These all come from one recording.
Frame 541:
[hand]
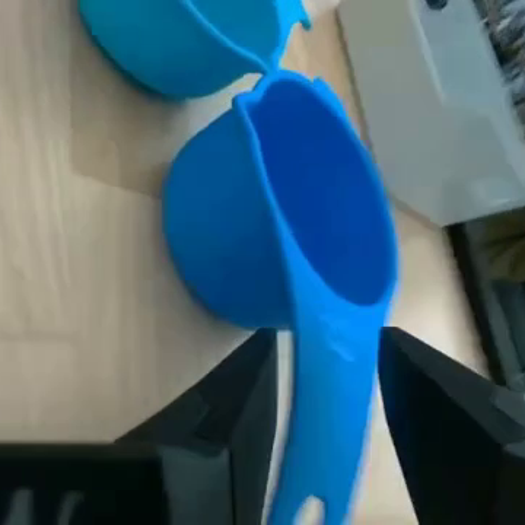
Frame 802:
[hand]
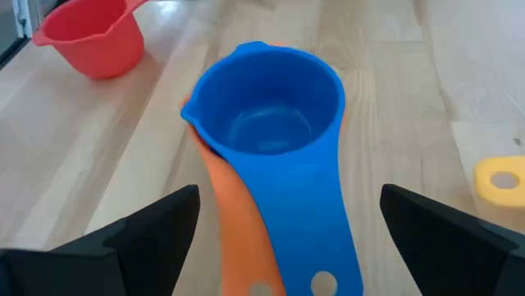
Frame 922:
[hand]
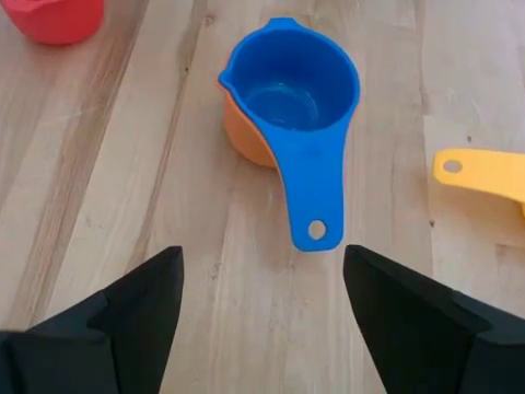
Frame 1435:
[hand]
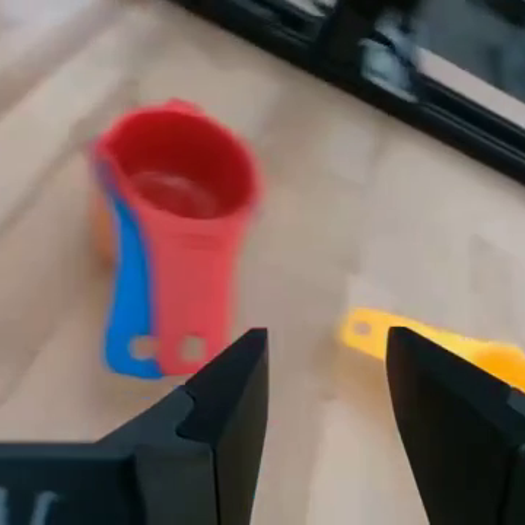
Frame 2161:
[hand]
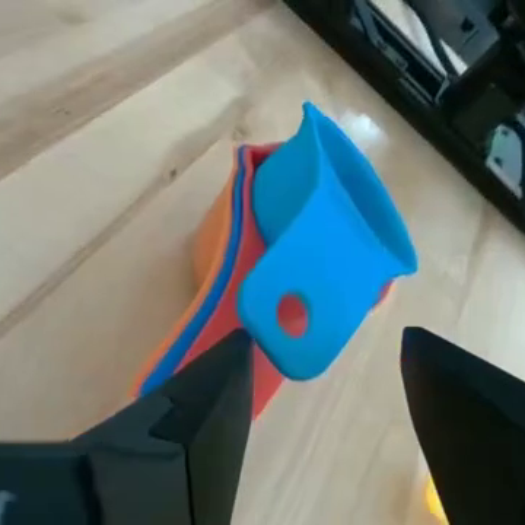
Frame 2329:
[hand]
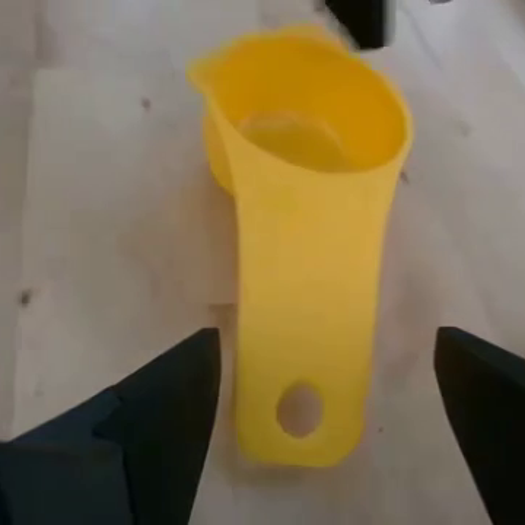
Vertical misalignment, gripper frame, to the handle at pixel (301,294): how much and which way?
Up: 0.5 inches

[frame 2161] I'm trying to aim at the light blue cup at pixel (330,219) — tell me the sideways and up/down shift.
Right: 0.1 inches, up: 1.0 inches

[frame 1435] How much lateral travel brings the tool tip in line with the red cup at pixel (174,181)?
Left: 2.8 inches

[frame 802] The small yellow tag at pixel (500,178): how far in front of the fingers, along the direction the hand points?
1.1 inches

